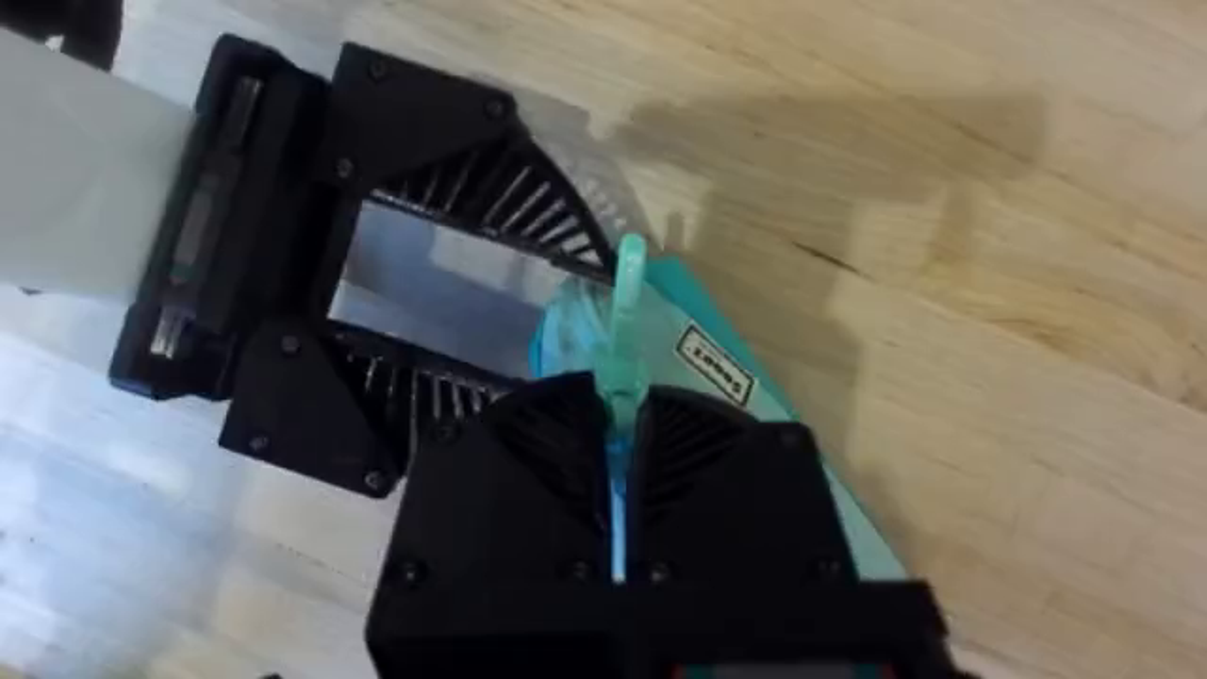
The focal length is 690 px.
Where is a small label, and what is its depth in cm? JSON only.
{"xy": [698, 349], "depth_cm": 22.8}
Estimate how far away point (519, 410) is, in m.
0.176
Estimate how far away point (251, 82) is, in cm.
17.6
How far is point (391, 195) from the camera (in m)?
0.203
